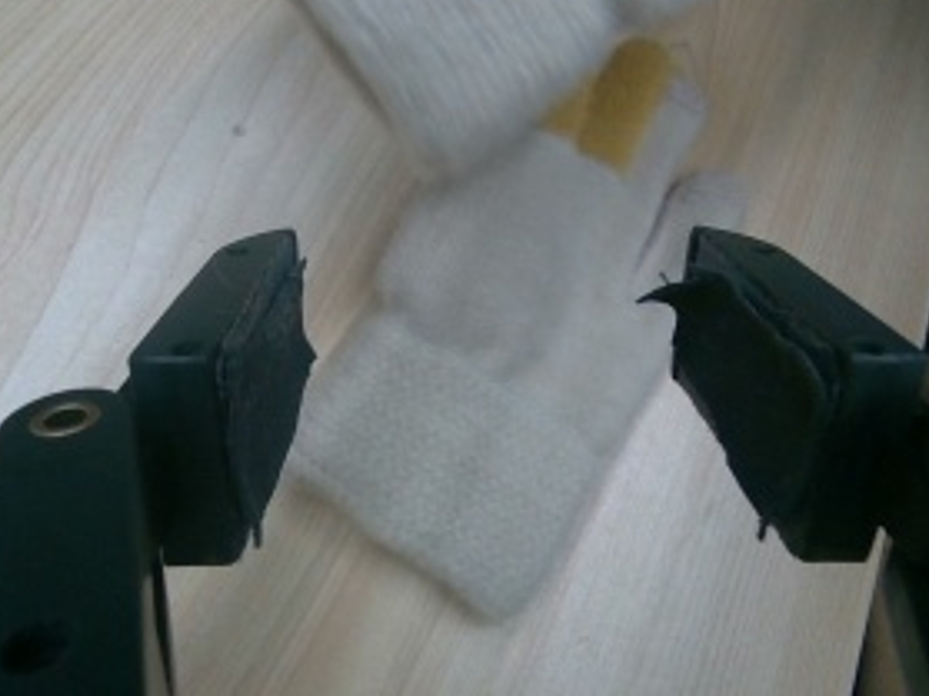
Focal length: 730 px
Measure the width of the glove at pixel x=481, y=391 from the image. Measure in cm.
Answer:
8.9 centimeters
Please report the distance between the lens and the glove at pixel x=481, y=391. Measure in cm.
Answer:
19.3 centimeters
